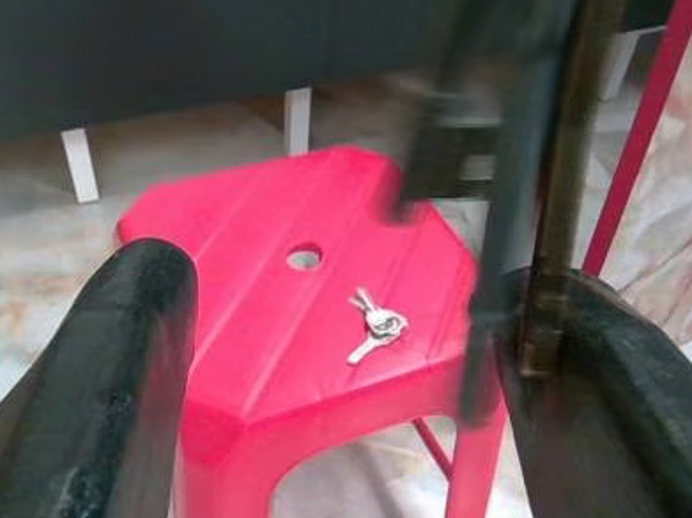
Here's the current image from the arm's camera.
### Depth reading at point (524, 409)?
~8.8 cm

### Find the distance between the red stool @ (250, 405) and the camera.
~45.4 cm

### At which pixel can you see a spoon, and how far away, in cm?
spoon not visible

